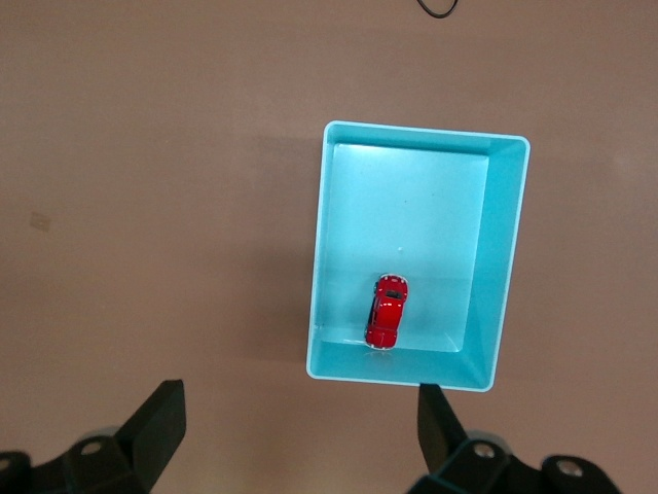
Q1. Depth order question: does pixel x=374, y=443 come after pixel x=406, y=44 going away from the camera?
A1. yep

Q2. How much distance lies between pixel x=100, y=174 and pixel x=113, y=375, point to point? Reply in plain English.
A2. I get 31.2 centimeters.

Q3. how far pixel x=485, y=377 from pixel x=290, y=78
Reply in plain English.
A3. Estimated: 48.1 centimeters.

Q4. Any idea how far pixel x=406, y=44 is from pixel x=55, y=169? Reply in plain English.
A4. I'd say 53.7 centimeters.

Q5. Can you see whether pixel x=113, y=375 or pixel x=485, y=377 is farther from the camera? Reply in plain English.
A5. It's pixel x=113, y=375.

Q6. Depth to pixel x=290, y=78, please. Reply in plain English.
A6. Maybe 55.5 centimeters.

